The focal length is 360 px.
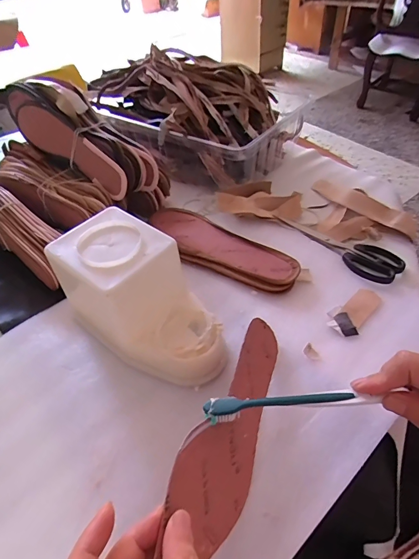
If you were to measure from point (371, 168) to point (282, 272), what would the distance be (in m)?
1.722

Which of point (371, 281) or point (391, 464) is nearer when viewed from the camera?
point (391, 464)

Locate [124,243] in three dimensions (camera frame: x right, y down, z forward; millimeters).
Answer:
(-87, -37, 369)

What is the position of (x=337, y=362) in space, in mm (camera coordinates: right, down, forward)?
(137, 89, 385)

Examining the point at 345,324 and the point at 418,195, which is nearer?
the point at 345,324

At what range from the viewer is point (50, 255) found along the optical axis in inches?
14.79

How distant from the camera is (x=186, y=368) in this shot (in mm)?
359

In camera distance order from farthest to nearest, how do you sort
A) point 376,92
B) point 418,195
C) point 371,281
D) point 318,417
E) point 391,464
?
point 376,92
point 418,195
point 371,281
point 391,464
point 318,417

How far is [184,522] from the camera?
0.768 ft

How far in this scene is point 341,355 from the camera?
1.281ft

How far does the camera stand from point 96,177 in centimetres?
52.7

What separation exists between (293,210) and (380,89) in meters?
2.327

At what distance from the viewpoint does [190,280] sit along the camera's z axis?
49.1 cm

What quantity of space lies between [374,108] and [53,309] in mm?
2481

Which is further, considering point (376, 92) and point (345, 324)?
point (376, 92)

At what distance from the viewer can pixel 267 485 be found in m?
0.308

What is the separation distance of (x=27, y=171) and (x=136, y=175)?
182mm

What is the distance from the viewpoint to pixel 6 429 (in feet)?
1.190

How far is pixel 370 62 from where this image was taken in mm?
2326

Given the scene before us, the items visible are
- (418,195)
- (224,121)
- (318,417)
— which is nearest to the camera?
(318,417)

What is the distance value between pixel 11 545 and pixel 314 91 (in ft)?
9.216

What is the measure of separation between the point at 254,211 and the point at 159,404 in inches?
12.48

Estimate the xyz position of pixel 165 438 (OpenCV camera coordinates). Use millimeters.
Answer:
(-43, 154, 349)
